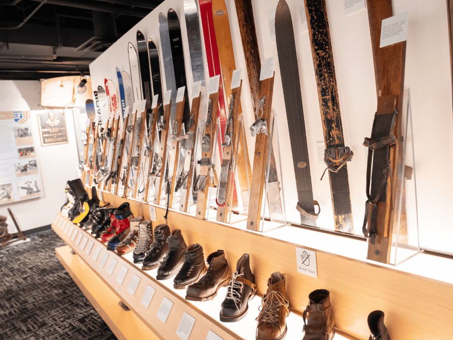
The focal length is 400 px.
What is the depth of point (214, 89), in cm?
193.4
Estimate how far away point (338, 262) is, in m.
1.265
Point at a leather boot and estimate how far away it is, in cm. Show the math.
Location: (238, 292)
Edge pixels: (230, 322), (249, 255)
Span in the image = sqrt((249 - 230)^2 + (322 - 255)^2) = 70 px
Physical span: about 25.5 cm
Distance from the camera = focal length * physical span / span in the image = 400 * 25.5 / 70 = 145.7 cm
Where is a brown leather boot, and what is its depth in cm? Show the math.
Location: (210, 279)
Edge pixels: (195, 300), (225, 257)
Span in the image = sqrt((225 - 195)^2 + (300 - 257)^2) = 52 px
Physical span: about 21.8 cm
Distance from the camera = focal length * physical span / span in the image = 400 * 21.8 / 52 = 167.7 cm
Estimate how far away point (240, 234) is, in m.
1.630
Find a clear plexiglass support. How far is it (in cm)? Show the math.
Location: (407, 204)
Edge pixels: (403, 261), (407, 89)
Span in the image = sqrt((407 - 403)^2 + (261 - 89)^2) = 172 px
Physical span: about 57.6 cm
Distance from the camera = focal length * physical span / span in the image = 400 * 57.6 / 172 = 134.0 cm
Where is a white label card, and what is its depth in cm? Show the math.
Location: (394, 29)
Edge pixels: (381, 47), (407, 12)
Span in the image = sqrt((407 - 381)^2 + (47 - 12)^2) = 44 px
Physical span: about 13.7 cm
Distance from the camera = focal length * physical span / span in the image = 400 * 13.7 / 44 = 124.5 cm
